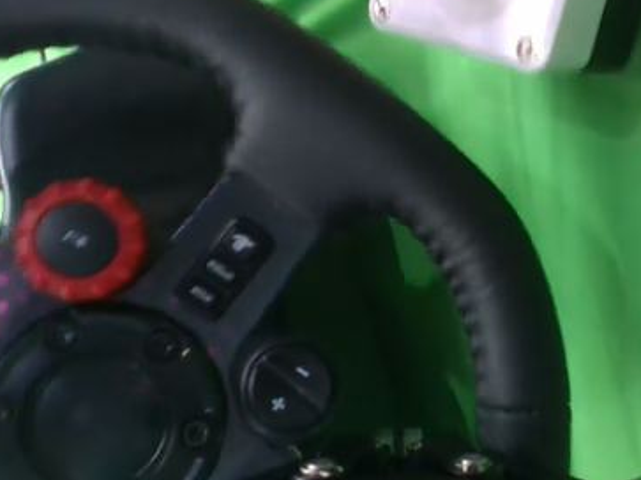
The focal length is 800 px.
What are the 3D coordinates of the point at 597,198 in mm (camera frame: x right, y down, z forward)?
(105, -16, 293)

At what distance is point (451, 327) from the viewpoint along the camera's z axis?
1.133 ft

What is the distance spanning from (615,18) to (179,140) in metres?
0.159

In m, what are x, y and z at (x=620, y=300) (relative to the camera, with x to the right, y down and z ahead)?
(0.113, 0.023, 0.293)

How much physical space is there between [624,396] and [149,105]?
0.679ft

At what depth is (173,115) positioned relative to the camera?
29.5 cm

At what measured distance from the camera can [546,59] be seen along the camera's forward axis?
0.229 m

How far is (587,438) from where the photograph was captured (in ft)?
1.019

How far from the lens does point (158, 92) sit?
0.292 metres

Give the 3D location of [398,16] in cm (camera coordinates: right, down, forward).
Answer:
(2.5, -7.4, 26.0)

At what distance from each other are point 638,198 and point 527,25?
0.089 meters

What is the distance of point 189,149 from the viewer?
0.975ft

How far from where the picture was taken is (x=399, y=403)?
14.39 inches

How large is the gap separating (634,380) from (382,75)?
16.7 centimetres

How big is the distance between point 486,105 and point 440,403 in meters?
0.133

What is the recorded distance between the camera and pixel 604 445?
0.306m

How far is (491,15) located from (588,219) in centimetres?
9.8

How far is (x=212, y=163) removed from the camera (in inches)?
11.76
